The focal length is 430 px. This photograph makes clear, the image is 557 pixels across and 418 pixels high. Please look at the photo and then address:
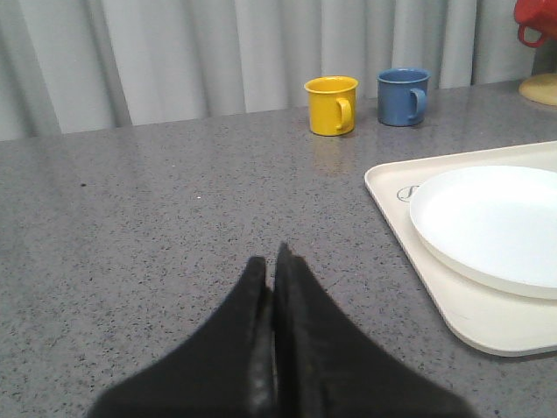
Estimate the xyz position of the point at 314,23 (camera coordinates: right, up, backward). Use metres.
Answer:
(0.059, 0.303, -0.691)

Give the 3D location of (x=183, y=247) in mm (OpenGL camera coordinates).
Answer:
(-92, -37, -419)

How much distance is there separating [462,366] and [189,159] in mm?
435

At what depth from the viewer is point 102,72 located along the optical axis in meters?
0.703

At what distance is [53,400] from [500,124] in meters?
0.606

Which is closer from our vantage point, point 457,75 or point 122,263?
point 122,263

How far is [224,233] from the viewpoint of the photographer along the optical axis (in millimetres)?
432

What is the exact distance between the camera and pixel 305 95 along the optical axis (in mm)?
749

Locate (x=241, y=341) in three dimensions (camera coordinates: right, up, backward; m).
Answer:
(-0.007, -0.023, -0.077)

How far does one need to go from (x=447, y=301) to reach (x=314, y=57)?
0.515m

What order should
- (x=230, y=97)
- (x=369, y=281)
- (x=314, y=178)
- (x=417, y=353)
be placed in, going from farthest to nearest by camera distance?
(x=230, y=97)
(x=314, y=178)
(x=369, y=281)
(x=417, y=353)

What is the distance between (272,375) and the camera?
0.263ft

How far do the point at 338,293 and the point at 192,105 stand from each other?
49.3cm

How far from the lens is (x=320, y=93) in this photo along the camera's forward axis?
592mm

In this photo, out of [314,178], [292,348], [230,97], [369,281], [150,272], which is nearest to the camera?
[292,348]

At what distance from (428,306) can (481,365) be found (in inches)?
2.20

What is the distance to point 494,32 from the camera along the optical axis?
0.721 metres

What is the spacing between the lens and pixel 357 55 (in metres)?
0.724

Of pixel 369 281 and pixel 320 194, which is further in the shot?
pixel 320 194

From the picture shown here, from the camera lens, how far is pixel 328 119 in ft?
2.002

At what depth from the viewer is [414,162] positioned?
0.499m

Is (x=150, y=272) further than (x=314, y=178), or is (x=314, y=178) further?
(x=314, y=178)

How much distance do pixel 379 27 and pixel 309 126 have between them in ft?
0.717
